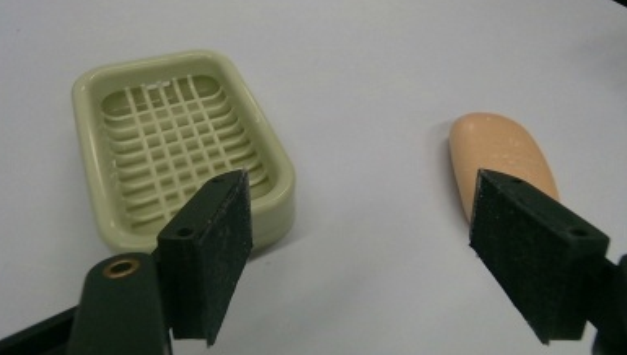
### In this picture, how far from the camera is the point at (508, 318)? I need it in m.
0.166 m

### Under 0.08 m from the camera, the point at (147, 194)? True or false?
false

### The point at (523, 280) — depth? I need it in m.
0.078 m

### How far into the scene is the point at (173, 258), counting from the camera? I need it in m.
0.069 m

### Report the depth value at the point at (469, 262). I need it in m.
0.182 m

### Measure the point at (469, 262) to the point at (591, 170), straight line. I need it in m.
0.130 m

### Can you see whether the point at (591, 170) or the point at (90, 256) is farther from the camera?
the point at (591, 170)

